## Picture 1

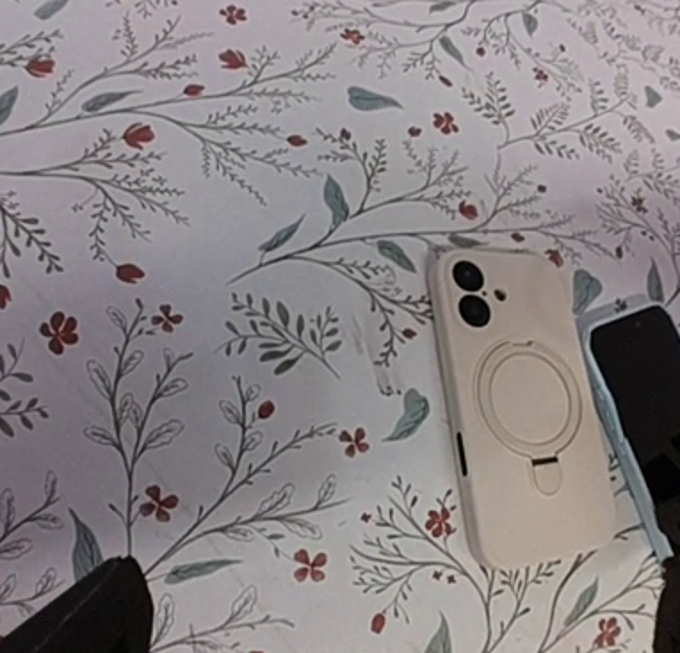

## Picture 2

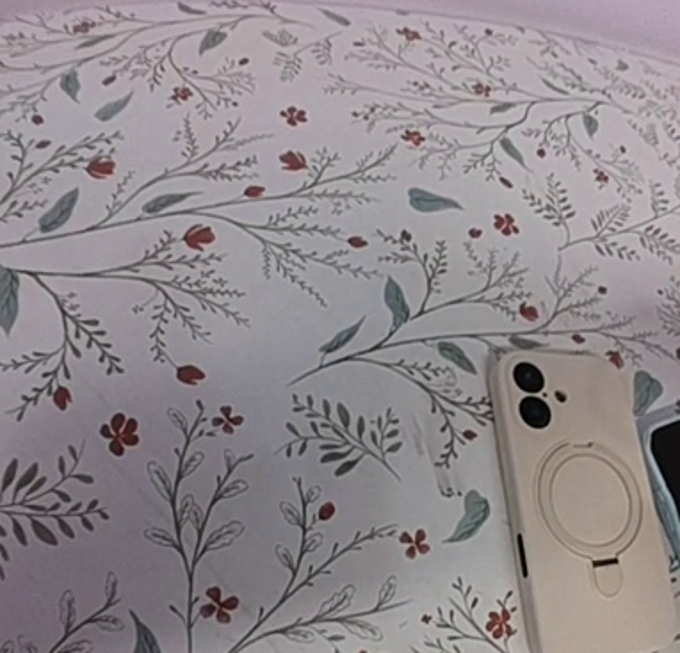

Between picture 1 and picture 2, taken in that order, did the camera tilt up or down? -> up
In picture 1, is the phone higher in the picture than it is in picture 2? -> yes
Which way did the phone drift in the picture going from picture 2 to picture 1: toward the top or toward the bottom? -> toward the top
